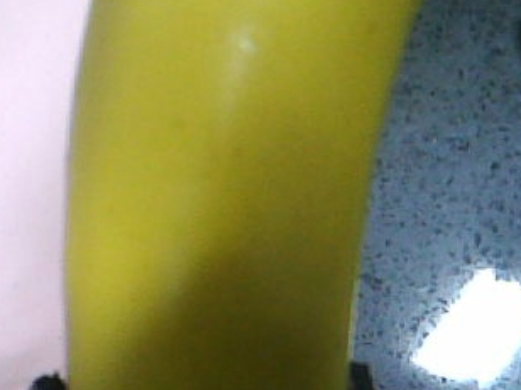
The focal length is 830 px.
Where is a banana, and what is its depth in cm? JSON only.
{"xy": [252, 17], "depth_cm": 9.1}
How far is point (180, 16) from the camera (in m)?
0.092
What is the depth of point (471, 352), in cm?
24.5
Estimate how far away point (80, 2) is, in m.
0.260
